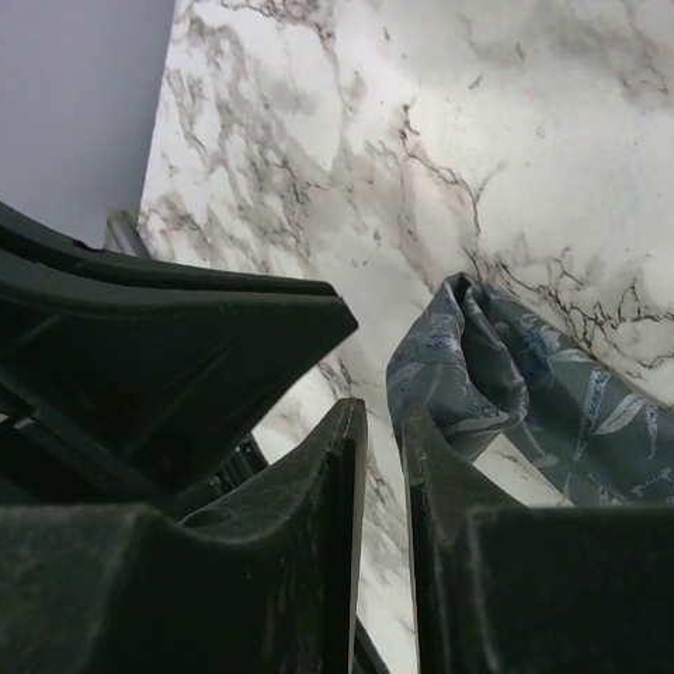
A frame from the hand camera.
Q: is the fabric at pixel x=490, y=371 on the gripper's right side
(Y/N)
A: Y
